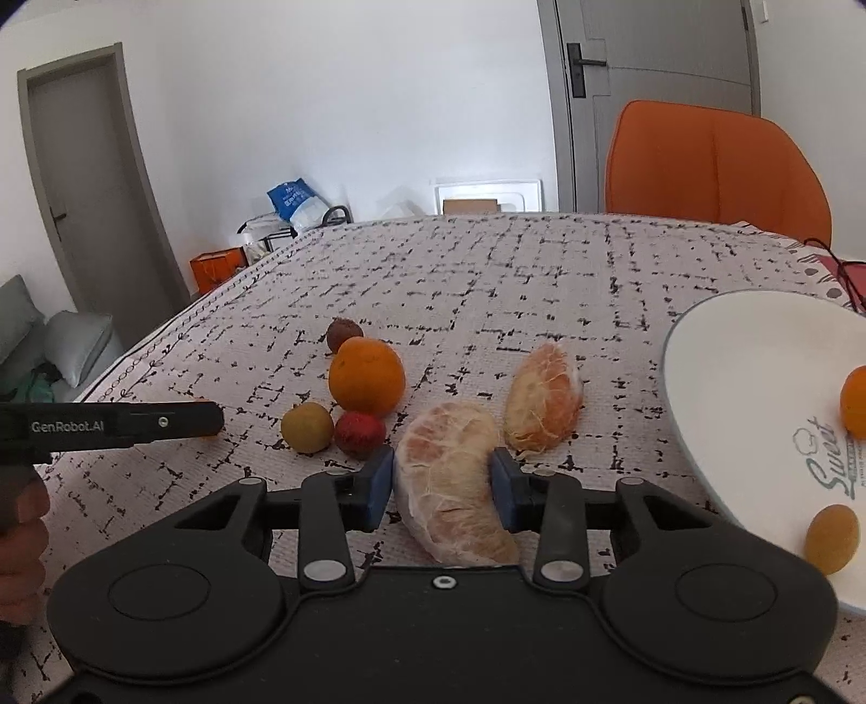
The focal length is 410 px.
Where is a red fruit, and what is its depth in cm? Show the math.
Pixel: (359, 434)
Opposite edges: (335, 430), (384, 442)
Size in pixels = sqrt((384 - 335)**2 + (442 - 430)**2) = 50 px
True size ~ 2.3 cm
Distance = focal length * true size / size in pixels = 410 * 2.3 / 50 = 18.9 cm
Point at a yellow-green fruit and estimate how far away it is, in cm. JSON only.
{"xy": [308, 426], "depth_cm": 18.4}
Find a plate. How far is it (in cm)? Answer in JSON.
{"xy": [756, 367], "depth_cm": 17.2}
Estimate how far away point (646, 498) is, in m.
0.078
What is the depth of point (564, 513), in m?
0.075
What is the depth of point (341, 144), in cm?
169.0
